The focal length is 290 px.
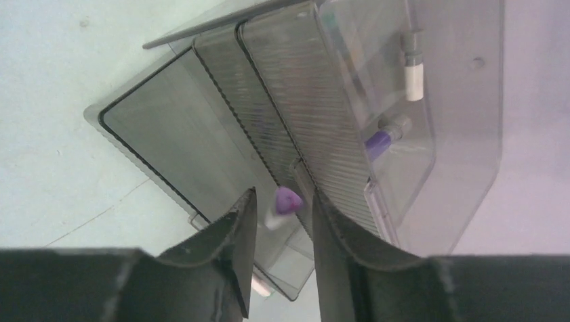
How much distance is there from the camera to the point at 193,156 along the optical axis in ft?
0.80

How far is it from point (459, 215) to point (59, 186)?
325 mm

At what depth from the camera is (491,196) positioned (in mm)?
422

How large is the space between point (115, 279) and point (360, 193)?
14.1 cm

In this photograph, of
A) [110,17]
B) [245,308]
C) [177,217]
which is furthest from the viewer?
[177,217]

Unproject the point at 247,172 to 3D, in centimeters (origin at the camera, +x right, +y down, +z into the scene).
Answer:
(-3.6, 1.1, 28.4)

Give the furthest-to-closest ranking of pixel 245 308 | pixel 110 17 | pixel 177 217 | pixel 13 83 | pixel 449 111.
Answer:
pixel 449 111 > pixel 177 217 > pixel 110 17 > pixel 13 83 > pixel 245 308

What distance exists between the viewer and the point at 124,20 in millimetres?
198

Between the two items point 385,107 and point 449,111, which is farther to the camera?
point 449,111

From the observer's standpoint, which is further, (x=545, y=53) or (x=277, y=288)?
(x=545, y=53)

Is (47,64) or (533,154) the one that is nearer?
(47,64)

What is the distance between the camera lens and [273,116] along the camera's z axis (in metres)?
0.17

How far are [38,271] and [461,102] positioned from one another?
30.9cm

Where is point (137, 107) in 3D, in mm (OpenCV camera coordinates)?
(-90, -32, 177)

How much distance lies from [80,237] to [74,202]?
0.03m

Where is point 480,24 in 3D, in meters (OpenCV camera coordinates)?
(0.148, -0.103, 0.217)

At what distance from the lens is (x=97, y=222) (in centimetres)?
21.0

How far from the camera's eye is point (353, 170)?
0.494 ft

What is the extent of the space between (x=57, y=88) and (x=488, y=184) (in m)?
0.36

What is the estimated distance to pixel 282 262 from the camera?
327mm

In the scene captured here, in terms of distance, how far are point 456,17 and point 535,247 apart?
37.0 centimetres

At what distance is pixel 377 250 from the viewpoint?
0.07 metres

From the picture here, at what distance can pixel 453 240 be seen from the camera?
257 millimetres
